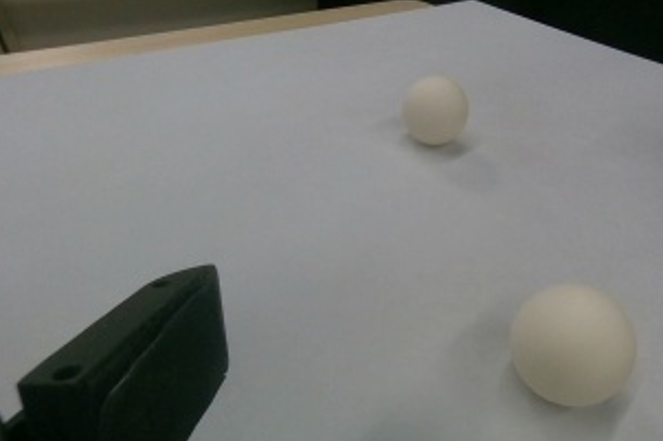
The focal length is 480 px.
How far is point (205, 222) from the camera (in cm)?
21.4
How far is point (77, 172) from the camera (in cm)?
23.2
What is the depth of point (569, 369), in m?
0.14
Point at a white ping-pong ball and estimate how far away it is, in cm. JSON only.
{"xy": [571, 334], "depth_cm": 14.4}
